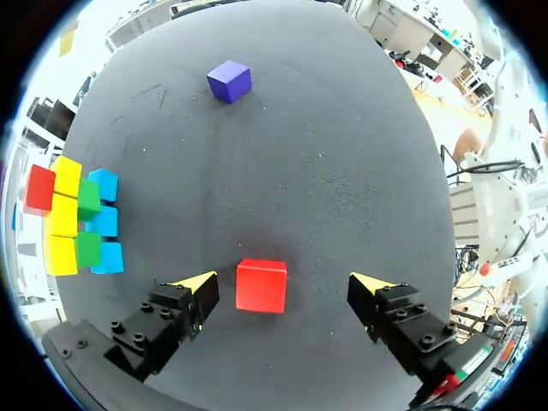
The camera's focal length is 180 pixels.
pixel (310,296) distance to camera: 5 in.
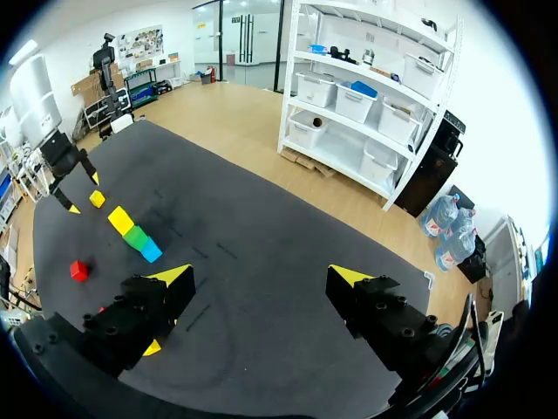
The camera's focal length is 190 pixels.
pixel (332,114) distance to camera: 45 in.
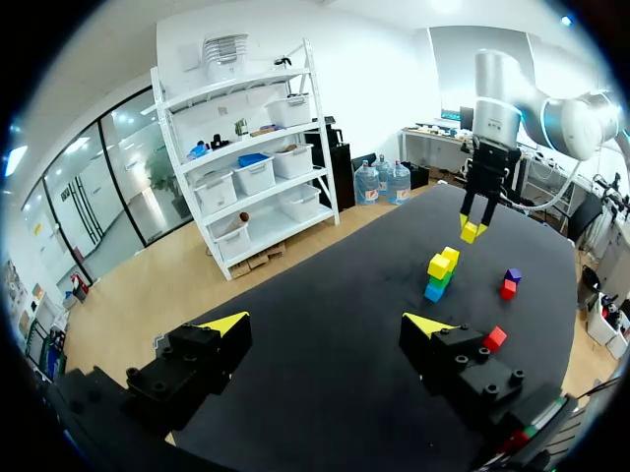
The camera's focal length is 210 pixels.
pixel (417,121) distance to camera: 103 in.
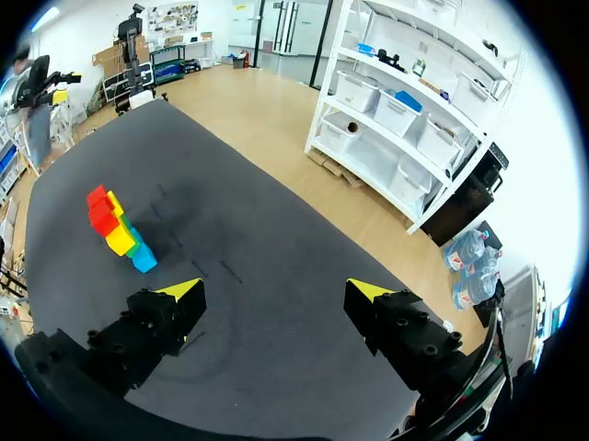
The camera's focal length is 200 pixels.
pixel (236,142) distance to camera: 61 in.
